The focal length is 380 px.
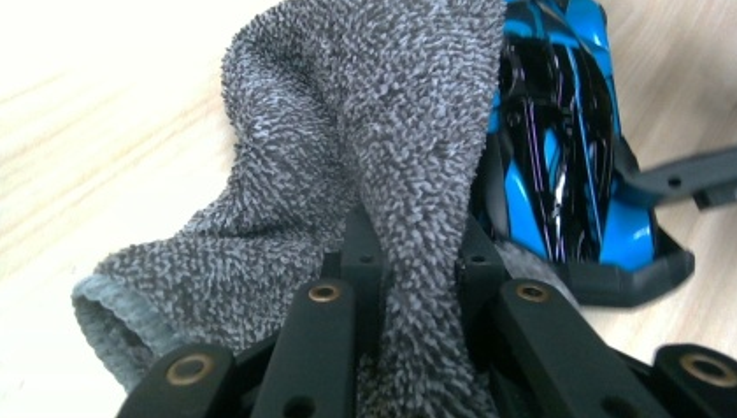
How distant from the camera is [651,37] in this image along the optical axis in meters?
0.197

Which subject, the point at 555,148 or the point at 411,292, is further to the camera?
the point at 555,148

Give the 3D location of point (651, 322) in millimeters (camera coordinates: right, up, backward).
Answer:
(108, -43, -143)

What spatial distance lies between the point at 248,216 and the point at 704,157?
0.125 meters

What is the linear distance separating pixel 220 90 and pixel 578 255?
13.0 cm

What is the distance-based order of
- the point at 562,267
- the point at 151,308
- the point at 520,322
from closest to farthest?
the point at 520,322 < the point at 151,308 < the point at 562,267

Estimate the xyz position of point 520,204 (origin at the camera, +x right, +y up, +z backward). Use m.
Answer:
(0.046, 0.001, -0.115)

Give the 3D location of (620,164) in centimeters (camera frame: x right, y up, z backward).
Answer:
(8.4, 1.5, -12.6)

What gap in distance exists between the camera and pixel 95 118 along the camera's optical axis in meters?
0.122

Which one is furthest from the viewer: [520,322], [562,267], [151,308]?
[562,267]

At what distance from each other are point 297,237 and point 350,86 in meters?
0.041

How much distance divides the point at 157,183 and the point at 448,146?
0.093 meters

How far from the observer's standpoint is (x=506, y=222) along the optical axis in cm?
11.1

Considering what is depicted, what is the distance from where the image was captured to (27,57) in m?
0.123

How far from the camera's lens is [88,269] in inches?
4.26

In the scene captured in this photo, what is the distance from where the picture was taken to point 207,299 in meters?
0.088

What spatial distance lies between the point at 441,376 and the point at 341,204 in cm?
5.4

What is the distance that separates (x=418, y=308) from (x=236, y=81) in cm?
8.3

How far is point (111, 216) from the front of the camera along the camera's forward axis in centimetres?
11.4

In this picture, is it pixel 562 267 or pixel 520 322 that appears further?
pixel 562 267

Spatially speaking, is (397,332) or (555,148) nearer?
(397,332)

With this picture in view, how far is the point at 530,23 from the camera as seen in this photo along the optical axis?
0.145 m

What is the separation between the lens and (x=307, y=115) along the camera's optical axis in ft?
0.347
